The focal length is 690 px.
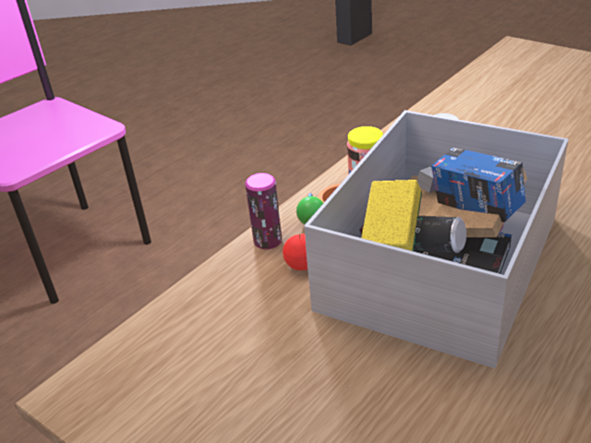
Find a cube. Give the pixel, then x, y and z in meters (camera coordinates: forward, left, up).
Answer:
(426,180), at (1.194, -0.229, 0.072)

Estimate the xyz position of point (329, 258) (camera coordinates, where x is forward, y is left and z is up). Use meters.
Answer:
(1.022, -0.050, -0.056)

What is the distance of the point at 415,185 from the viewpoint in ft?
3.389

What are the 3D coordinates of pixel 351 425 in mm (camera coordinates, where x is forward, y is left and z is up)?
(920, -75, -274)

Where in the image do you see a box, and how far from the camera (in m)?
(479, 183), 1.066 m

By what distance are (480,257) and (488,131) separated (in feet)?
0.786

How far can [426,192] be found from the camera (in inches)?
48.24

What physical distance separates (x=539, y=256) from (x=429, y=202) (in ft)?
0.690

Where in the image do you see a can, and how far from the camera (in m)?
(263, 210), 1.195 m

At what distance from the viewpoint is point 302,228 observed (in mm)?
1294

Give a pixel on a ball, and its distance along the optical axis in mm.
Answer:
[307,208], 1260 mm

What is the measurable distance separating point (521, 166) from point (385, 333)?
338mm

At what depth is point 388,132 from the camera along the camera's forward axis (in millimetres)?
1221

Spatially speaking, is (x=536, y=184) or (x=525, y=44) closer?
(x=536, y=184)

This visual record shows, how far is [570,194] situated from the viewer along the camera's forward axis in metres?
1.316

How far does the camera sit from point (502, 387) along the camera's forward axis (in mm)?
950

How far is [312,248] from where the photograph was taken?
1.027m

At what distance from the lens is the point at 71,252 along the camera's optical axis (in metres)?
2.471

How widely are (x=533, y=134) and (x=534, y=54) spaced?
2.611 ft

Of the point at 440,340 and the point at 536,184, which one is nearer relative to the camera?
the point at 440,340
